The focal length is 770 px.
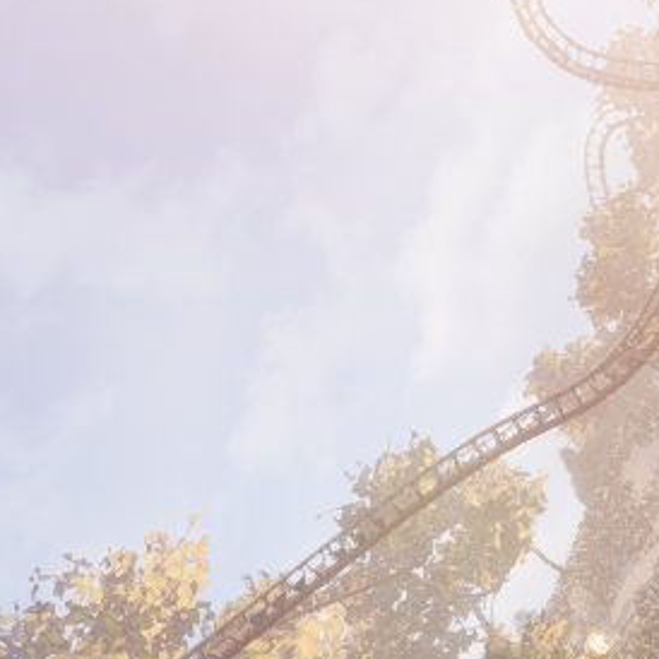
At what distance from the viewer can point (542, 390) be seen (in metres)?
74.1

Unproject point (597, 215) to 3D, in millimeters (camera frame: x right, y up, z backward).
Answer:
(17885, 7444, -48413)

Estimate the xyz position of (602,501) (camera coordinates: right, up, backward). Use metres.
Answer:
(25.70, -15.47, -72.46)

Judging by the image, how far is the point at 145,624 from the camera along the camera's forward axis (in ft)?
189

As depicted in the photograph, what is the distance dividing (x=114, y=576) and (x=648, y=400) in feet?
161

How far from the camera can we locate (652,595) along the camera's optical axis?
49511 mm

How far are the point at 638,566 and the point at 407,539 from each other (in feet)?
54.3

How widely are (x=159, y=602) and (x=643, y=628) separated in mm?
34837

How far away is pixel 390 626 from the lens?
58969 millimetres

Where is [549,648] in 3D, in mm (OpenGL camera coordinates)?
(10758, -14442, -38718)

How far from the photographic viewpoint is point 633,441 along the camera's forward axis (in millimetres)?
74544

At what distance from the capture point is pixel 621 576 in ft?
194

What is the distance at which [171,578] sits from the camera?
66064 mm

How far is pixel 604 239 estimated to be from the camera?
4601cm

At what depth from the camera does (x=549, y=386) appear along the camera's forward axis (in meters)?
73.9
